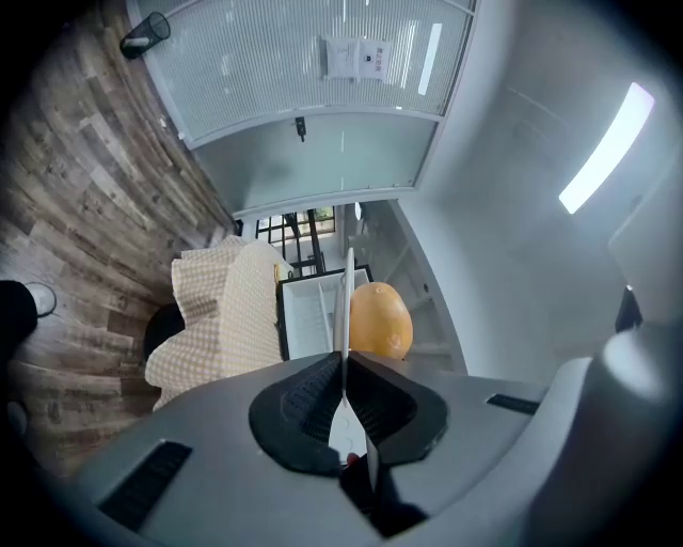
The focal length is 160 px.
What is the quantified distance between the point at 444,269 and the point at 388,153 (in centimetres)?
138.6

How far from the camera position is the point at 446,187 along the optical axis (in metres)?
1.85

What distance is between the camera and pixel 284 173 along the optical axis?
1.43 m

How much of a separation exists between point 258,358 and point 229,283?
0.855ft

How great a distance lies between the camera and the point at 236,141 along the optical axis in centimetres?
101.0

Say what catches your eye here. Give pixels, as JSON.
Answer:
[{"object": "plate", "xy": [349, 290]}]

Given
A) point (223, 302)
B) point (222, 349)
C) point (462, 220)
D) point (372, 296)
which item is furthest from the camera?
point (462, 220)

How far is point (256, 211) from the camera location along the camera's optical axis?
5.610ft

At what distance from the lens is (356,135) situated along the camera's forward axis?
1206 mm

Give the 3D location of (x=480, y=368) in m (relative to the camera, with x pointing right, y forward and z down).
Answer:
(1.423, 1.207, 0.980)

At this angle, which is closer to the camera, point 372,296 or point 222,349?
point 372,296

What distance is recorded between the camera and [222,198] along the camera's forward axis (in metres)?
1.46

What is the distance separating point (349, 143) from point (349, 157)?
147 mm

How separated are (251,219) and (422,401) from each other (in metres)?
2.21

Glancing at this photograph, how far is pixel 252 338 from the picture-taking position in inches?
18.10

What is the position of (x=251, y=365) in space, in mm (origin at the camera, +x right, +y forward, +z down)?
(-272, 405, 278)

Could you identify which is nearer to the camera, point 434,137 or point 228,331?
point 228,331

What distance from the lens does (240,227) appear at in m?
1.80
